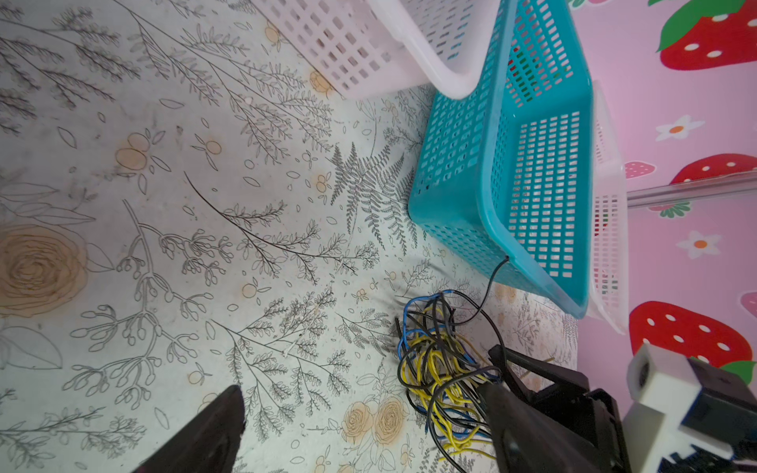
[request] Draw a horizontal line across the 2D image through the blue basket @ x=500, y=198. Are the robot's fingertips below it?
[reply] yes
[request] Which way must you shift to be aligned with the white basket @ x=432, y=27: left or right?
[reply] right
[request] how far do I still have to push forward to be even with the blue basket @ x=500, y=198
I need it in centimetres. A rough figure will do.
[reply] 33
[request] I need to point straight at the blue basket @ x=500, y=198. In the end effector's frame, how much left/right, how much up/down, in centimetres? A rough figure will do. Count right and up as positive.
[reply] [21, -3]
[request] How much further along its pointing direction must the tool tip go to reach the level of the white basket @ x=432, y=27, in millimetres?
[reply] 215
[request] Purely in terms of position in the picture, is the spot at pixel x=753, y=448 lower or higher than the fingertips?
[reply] lower
